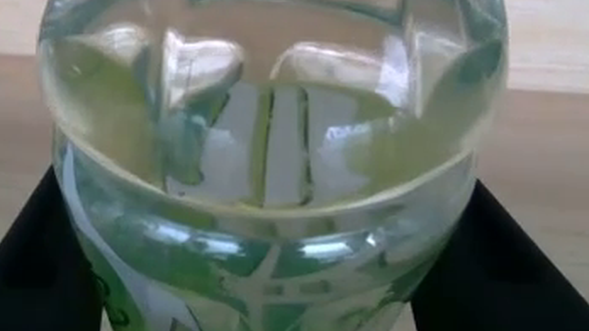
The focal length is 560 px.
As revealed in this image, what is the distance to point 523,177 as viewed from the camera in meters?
0.362

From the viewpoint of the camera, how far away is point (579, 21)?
40.5 centimetres

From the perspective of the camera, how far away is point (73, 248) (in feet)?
0.285

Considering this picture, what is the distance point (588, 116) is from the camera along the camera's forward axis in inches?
16.39

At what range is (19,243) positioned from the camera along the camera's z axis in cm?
8.3

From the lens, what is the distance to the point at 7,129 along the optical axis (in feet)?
1.259
